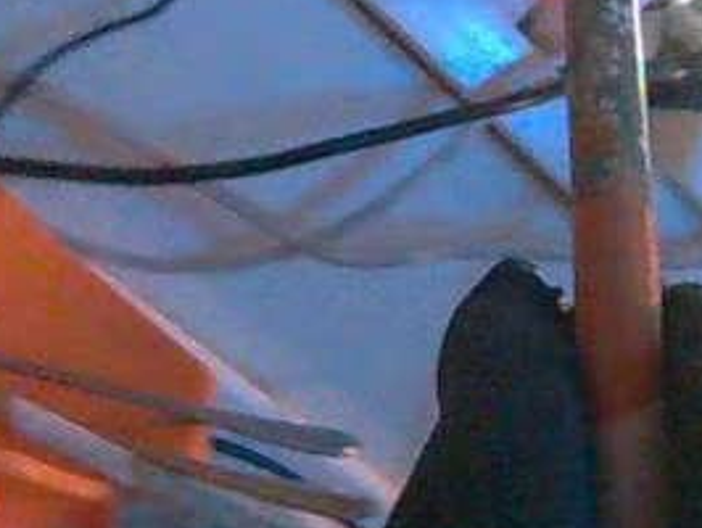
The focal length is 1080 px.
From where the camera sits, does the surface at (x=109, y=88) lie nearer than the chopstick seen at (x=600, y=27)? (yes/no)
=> no
